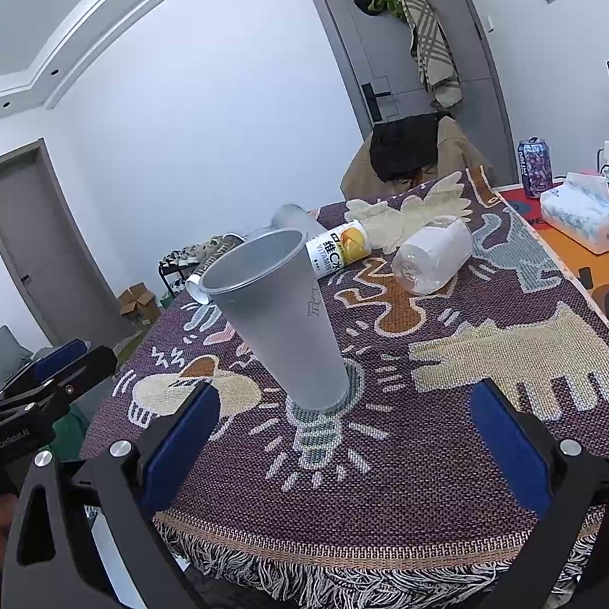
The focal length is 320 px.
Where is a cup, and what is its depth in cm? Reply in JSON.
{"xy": [264, 287], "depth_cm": 19.4}
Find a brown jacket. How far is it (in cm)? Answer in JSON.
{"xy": [457, 154], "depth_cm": 88.3}
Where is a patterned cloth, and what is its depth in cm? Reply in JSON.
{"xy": [382, 500], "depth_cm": 18.7}
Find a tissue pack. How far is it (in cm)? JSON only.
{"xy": [581, 207], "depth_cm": 33.5}
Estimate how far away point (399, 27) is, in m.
1.323
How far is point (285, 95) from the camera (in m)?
1.609
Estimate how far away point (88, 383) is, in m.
0.133
